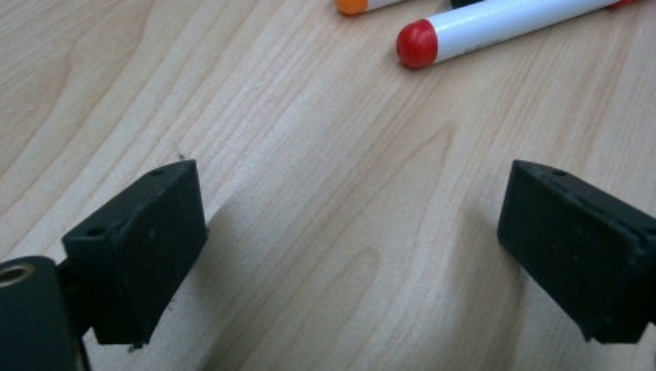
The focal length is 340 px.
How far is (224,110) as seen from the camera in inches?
4.52

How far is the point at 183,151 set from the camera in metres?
0.108

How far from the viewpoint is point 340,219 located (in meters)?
0.100

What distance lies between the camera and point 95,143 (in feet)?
0.358

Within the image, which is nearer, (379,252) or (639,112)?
(379,252)

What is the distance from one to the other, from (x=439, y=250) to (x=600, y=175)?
59 millimetres

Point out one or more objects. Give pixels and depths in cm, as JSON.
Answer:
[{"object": "red-capped marker", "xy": [497, 22], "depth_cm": 11.5}]

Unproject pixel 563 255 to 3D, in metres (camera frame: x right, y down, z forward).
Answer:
(0.049, 0.015, 0.071)

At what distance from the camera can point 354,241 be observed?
0.097 metres

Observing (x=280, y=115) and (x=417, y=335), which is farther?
(x=280, y=115)

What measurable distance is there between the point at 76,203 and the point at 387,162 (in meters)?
0.095

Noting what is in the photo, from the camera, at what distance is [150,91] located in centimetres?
11.8

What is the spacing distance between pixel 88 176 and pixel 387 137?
0.094 m

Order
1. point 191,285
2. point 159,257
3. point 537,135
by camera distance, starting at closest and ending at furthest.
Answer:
point 159,257 → point 191,285 → point 537,135

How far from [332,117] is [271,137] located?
0.070ft

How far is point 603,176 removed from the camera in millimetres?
106

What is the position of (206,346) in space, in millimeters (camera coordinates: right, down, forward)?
(-31, 41, 86)

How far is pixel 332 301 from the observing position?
9.1 cm
